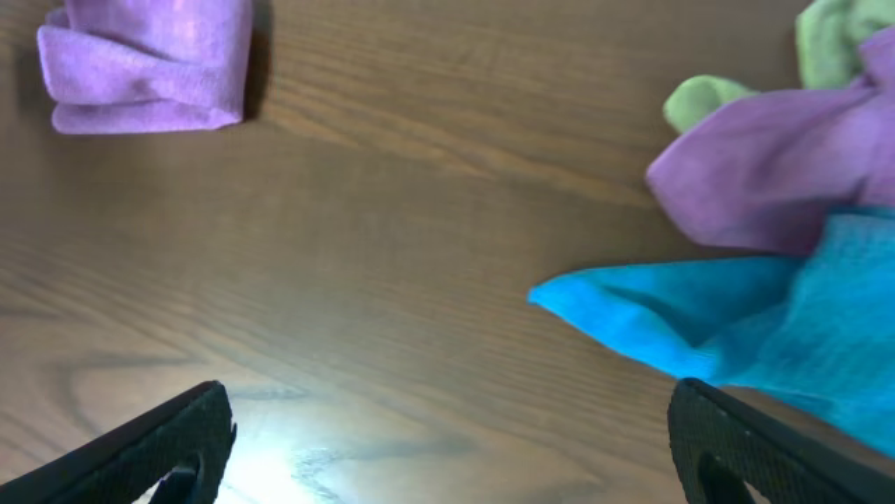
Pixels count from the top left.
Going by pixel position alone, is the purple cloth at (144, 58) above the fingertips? Yes
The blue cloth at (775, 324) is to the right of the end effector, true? Yes
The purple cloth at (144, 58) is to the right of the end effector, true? No
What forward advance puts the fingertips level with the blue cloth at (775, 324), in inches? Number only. 5.4
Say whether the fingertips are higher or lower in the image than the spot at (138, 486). Higher
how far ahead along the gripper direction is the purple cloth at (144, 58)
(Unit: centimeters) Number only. 27.5
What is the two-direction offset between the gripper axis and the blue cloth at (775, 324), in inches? 7.2 to the right / 2.7 down
